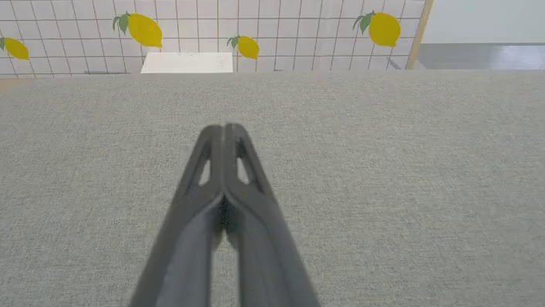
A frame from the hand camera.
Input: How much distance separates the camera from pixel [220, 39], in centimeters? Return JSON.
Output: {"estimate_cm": 90.2}
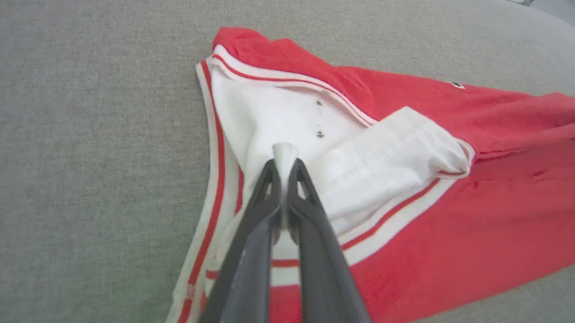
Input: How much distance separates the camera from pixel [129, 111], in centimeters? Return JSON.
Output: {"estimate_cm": 14.3}
